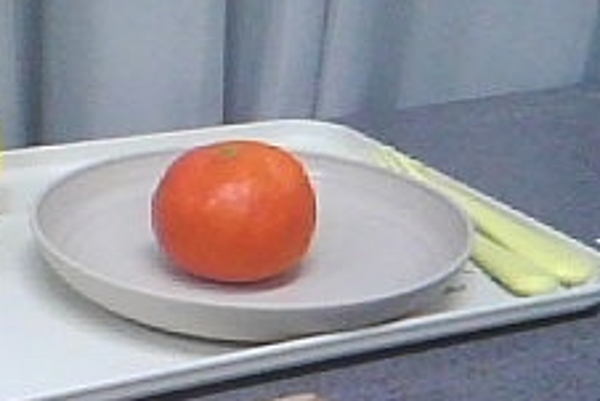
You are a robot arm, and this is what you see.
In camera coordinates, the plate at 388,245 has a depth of 24 in.
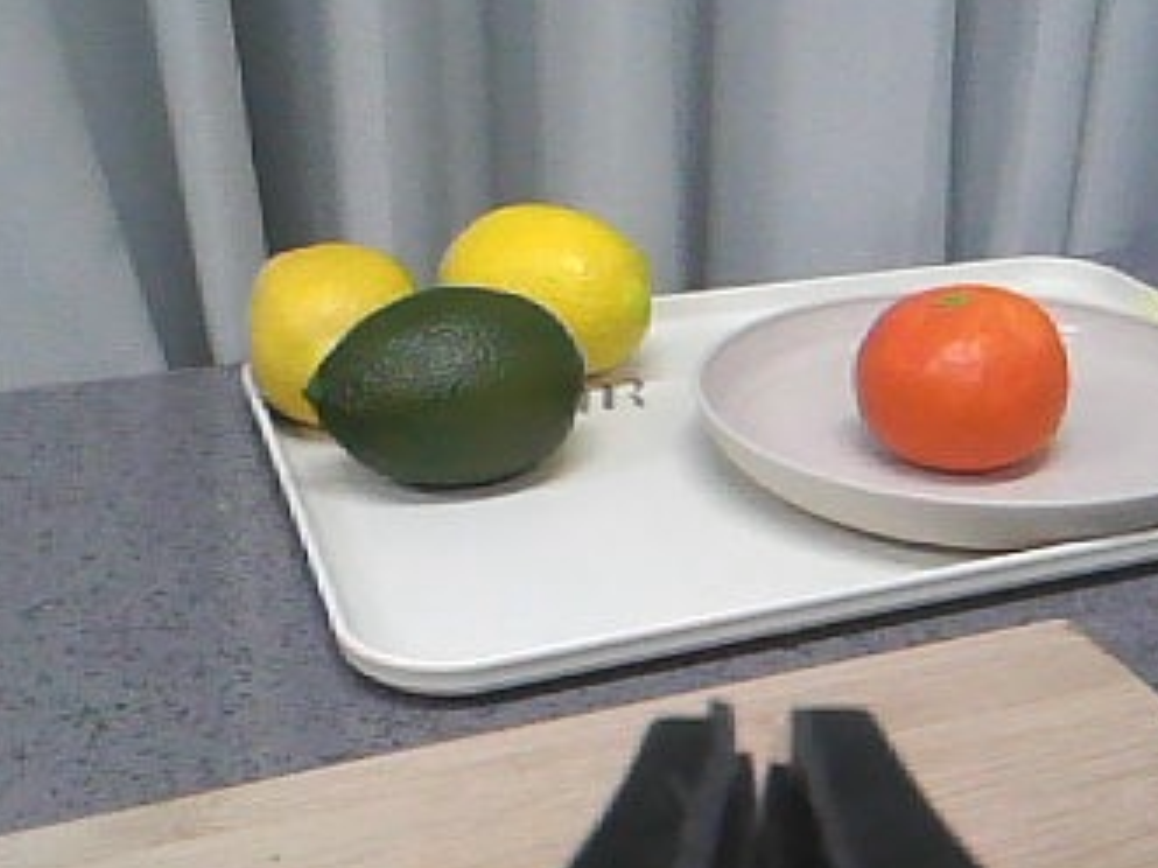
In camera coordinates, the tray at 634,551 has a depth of 21 in.
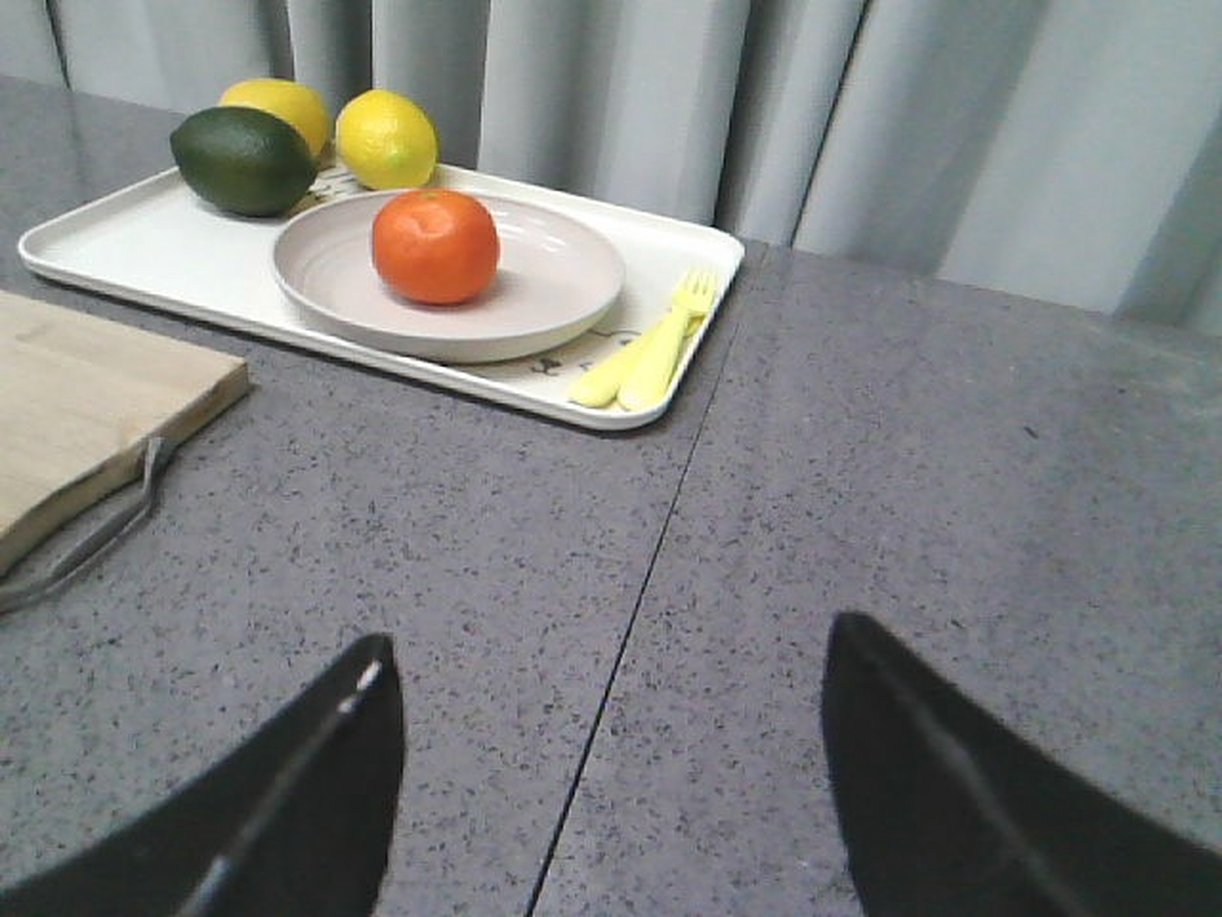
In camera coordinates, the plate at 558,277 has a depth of 23 in.
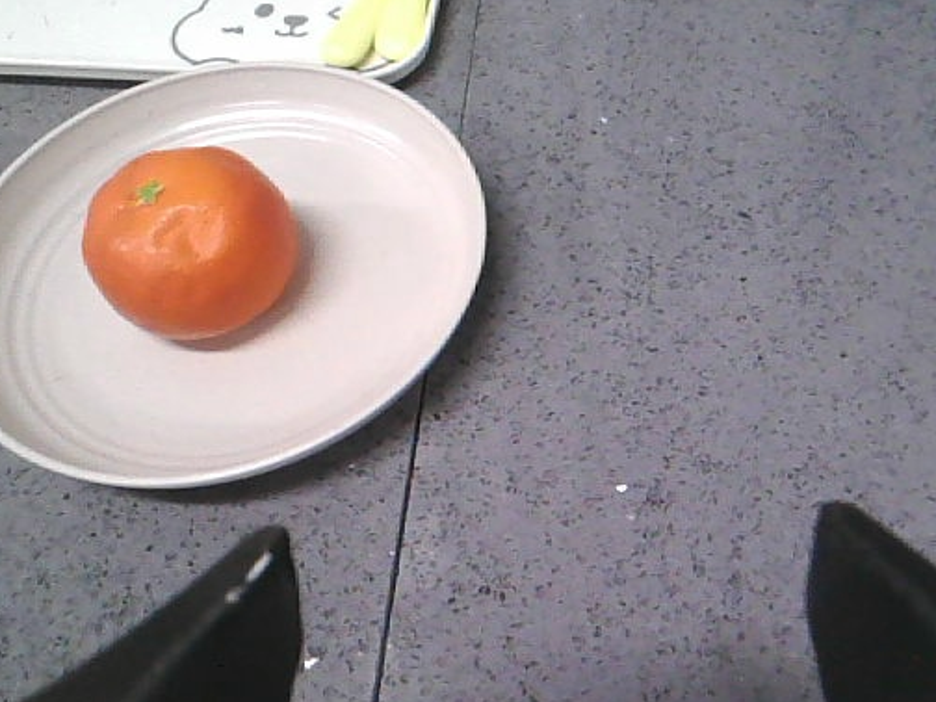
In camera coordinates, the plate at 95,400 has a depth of 13 in.
